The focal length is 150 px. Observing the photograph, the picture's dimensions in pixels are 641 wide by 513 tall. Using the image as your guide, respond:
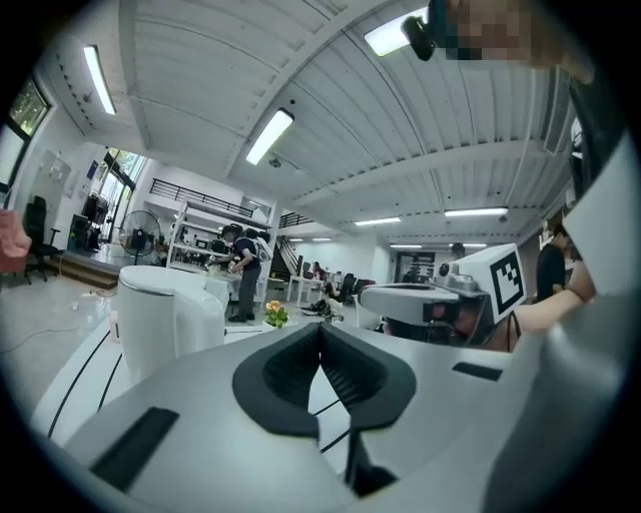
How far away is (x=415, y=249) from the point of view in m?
4.609

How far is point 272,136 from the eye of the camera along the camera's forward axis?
4.845 ft

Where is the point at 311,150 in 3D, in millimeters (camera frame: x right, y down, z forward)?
(-103, -1583, 2099)

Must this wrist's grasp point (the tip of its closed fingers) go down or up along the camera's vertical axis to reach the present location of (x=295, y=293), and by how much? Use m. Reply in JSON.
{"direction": "down", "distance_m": 1.204}

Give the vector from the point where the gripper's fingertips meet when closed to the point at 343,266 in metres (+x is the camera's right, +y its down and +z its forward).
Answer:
(0.839, 0.434, 5.062)

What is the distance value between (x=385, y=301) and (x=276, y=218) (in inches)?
150.25

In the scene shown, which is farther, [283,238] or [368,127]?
[283,238]

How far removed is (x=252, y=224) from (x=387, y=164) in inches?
115.38

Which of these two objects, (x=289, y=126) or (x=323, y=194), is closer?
(x=289, y=126)

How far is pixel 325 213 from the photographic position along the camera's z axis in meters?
4.582

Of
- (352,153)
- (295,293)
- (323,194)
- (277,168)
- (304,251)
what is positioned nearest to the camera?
(352,153)

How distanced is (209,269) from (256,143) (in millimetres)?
1989

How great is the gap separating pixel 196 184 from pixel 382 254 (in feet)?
27.127

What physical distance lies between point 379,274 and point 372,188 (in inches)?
116.44

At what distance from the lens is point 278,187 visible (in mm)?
3439

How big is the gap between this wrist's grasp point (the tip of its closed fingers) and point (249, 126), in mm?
2331

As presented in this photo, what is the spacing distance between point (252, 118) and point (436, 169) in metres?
2.678

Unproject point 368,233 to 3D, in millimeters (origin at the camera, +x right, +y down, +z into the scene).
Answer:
(1662, -608, 4910)

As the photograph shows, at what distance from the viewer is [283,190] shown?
356.8 centimetres

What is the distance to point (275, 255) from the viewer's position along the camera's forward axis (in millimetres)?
5710

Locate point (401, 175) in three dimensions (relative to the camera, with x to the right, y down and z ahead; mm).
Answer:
(1265, -1170, 2004)

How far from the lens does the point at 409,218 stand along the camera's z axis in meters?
3.565

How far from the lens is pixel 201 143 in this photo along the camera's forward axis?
192.9cm

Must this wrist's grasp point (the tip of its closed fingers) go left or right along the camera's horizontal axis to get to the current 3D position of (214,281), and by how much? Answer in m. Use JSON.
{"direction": "left", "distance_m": 1.463}

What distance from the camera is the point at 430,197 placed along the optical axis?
256.4 cm

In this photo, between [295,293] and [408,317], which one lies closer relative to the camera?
[408,317]

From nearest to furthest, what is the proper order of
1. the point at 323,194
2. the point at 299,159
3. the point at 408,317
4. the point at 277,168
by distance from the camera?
the point at 408,317, the point at 299,159, the point at 277,168, the point at 323,194
